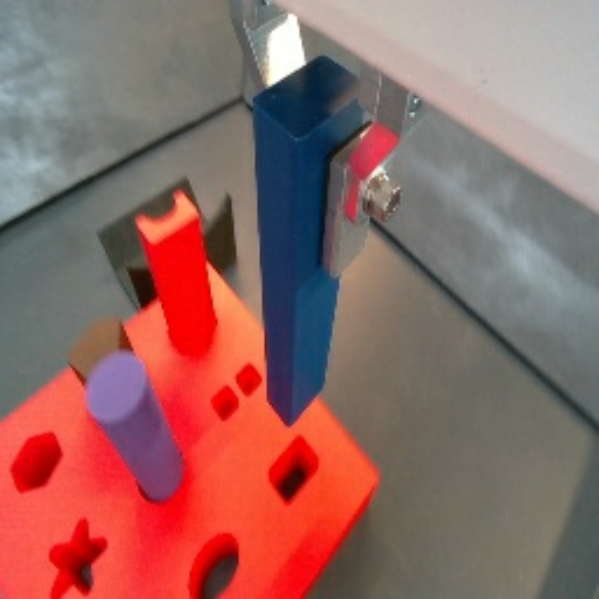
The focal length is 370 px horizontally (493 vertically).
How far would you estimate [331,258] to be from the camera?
0.456 ft

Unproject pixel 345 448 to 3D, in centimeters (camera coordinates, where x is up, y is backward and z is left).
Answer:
(-8.7, -29.1, -4.2)

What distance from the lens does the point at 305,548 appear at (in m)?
0.256

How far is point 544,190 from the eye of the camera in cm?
38.6

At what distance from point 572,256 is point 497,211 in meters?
0.079

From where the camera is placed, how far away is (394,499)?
322 millimetres

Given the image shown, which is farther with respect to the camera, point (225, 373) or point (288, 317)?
point (225, 373)

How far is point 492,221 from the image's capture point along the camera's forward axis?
41.0 centimetres

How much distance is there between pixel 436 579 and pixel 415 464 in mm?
71

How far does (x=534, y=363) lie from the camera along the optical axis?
1.257 ft

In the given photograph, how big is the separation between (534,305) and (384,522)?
237mm

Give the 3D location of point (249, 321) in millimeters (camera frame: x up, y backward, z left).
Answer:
(-14, -346, 41)

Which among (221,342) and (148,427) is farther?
(221,342)

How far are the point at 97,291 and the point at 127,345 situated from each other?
0.560 ft

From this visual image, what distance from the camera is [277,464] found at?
0.947ft

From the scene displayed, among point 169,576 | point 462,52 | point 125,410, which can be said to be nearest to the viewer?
point 462,52

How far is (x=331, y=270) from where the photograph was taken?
14.3cm

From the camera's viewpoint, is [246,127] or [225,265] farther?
[246,127]

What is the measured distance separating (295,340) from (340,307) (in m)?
0.260

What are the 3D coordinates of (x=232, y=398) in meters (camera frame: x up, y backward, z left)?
(-0.063, -0.320, 0.052)

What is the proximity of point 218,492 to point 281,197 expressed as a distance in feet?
0.677

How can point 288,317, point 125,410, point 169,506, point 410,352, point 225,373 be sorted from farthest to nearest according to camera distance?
point 410,352 > point 225,373 > point 169,506 > point 125,410 > point 288,317

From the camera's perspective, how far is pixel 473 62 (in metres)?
0.062
